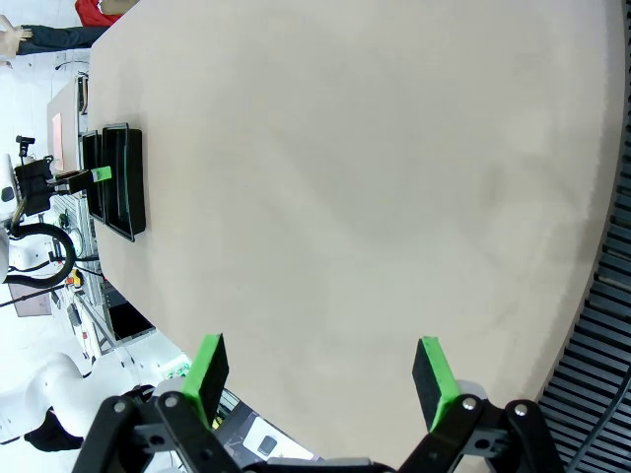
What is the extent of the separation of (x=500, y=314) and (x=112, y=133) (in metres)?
0.635

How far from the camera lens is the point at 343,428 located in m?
0.337

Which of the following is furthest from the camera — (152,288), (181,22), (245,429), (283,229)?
(245,429)

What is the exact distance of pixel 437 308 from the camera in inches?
9.54

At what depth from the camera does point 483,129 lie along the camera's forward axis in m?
0.193

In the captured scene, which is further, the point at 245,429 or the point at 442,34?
the point at 245,429

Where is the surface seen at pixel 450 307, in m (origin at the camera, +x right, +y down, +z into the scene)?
(0.096, 0.044, 0.235)

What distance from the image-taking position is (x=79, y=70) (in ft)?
8.227

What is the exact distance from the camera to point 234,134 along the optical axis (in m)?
0.343

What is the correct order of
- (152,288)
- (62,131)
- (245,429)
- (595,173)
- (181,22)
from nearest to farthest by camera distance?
1. (595,173)
2. (181,22)
3. (152,288)
4. (245,429)
5. (62,131)

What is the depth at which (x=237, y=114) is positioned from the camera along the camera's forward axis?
0.333 metres

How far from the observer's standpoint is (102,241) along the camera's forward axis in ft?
2.483

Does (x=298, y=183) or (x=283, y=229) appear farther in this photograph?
(x=283, y=229)

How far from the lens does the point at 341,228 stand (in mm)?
282

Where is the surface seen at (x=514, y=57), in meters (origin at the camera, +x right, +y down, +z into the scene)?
(0.120, -0.113, 0.167)

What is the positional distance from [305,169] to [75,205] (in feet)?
5.725

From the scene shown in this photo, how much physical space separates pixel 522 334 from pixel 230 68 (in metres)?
0.354

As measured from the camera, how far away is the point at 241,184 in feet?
1.154

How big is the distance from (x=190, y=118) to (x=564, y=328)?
42.6 centimetres

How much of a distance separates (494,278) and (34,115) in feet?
11.610

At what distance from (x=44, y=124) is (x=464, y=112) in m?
3.496

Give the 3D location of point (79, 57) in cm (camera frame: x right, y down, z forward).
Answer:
(-224.3, -178.9, 246.5)

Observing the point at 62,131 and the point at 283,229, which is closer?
the point at 283,229
